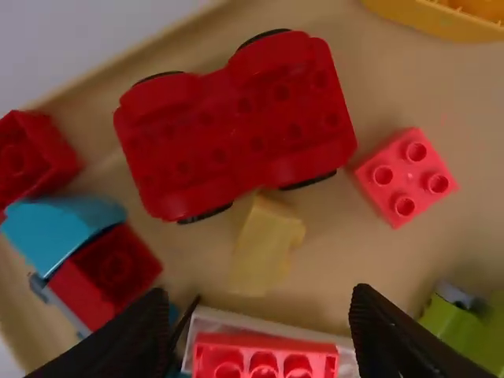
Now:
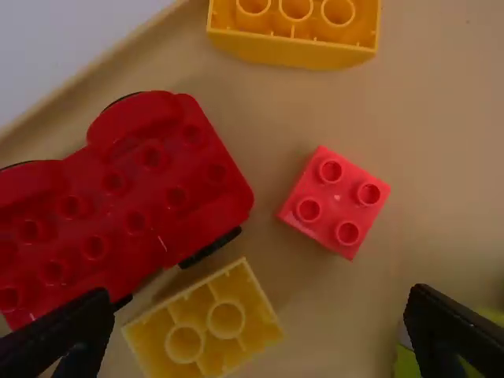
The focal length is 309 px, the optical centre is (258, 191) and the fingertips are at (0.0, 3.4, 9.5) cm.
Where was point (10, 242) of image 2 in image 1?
[154, 139]
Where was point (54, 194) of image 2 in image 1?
[193, 105]
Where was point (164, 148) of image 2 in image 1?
[294, 87]
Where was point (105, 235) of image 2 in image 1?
[225, 149]
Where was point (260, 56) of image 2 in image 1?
[392, 13]
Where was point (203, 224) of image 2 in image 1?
[310, 159]
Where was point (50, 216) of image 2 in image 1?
[185, 122]
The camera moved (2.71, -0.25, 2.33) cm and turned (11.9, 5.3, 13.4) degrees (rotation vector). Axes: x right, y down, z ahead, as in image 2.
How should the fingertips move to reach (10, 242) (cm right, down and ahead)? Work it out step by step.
Same point in image 1: (154, 139)
Lens distortion: small
Without the rotation = (154, 139) rotated by (-11.9, -5.3, -13.4) degrees = (120, 232)
Parallax in x = 120 - 10 = 110 px
Pixels from centre = 120 - 258 = -138 px
Depth = (focal length · move right - pixels from centre · move ahead) / parallax = (309 · 2.71 - (-138) · 2.33) / 110 = (837.39 - (-321.54)) / 110 = 1158.93 / 110 = 10.5 cm
Right of the camera ≈ -8.6 cm
Down from the camera ≈ 1.8 cm
Offset = (right, down, depth) - fingertips = (-8.6, 1.8, 10.5) - (0.0, 3.4, 9.5) = (-8.6, -1.6, 1.0) cm
Between the fingers? no
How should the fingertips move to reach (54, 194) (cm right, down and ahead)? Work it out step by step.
Same point in image 1: (193, 105)
Lens distortion: small
Without the rotation = (193, 105) rotated by (-11.9, -5.3, -13.4) degrees = (154, 190)
Parallax in x = 154 - 54 = 100 px
Pixels from centre = 154 - 258 = -104 px
Depth = (focal length · move right - pixels from centre · move ahead) / parallax = (309 · 2.71 - (-104) · 2.33) / 100 = (837.39 - (-242.32)) / 100 = 1079.71 / 100 = 10.8 cm
Right of the camera = (x - centre x) · depth / focal length = (54 - 258) · 10.8 / 309 = -7.1 cm
Down from the camera = (y - centre y) · depth / focal length = (194 - 191) · 10.8 / 309 = 0.1 cm
Offset = (right, down, depth) - fingertips = (-7.1, 0.1, 10.8) - (0.0, 3.4, 9.5) = (-7.1, -3.3, 1.3) cm
Between the fingers? no
